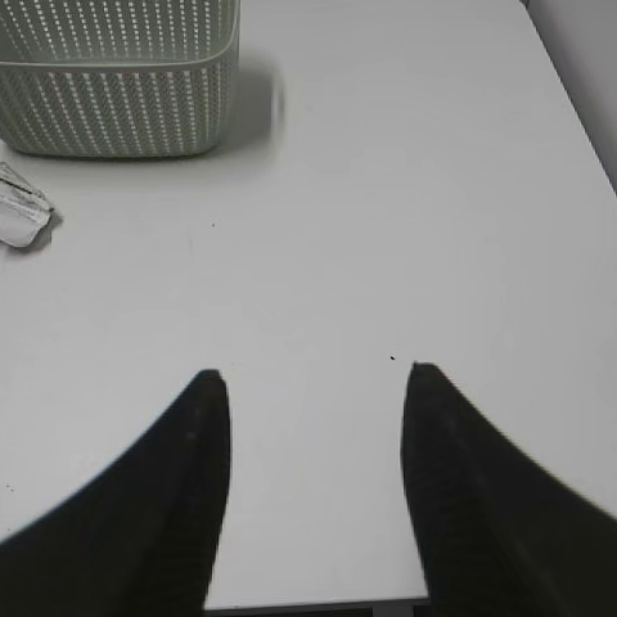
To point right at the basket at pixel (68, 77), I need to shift 160 mm left and 24 mm up.
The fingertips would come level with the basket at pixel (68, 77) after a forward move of 344 mm.
